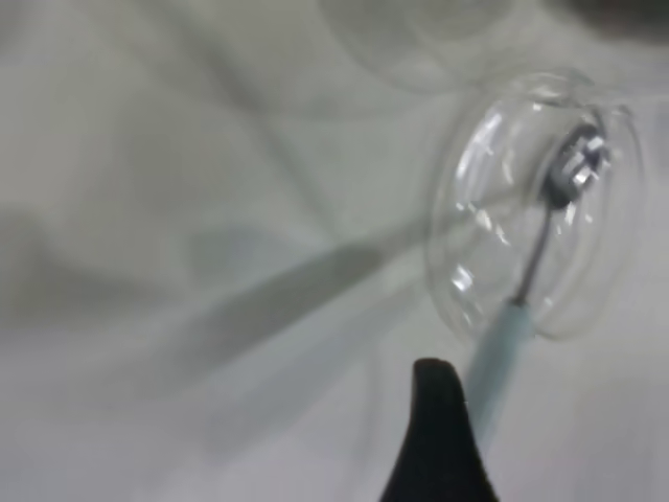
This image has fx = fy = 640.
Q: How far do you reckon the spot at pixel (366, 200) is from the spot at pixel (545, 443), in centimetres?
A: Approximately 16.4 centimetres.
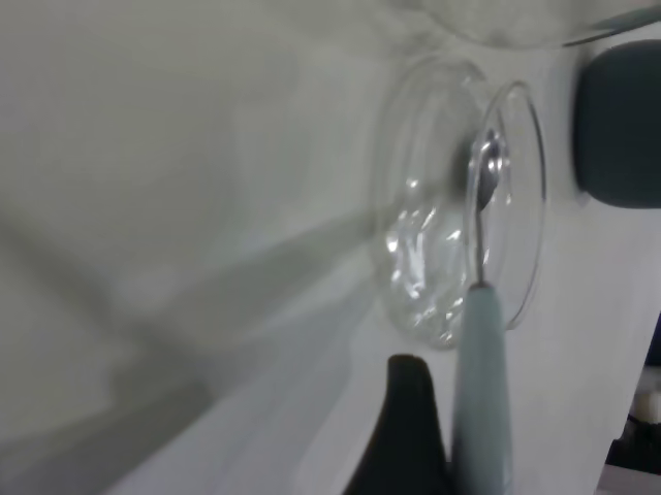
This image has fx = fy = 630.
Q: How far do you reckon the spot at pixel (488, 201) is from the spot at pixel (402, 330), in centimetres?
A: Approximately 8.1 centimetres.
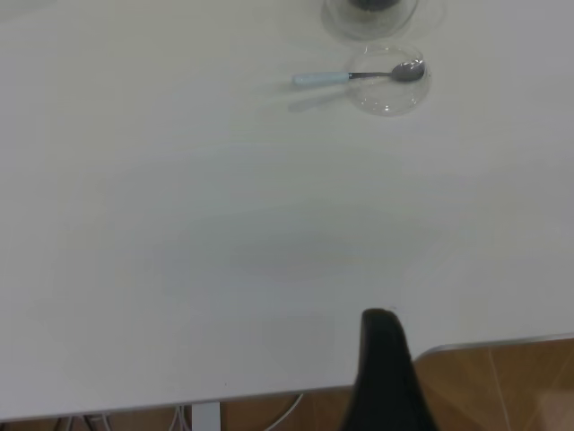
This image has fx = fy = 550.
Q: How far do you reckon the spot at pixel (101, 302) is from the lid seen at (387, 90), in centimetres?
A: Approximately 34.8 centimetres.
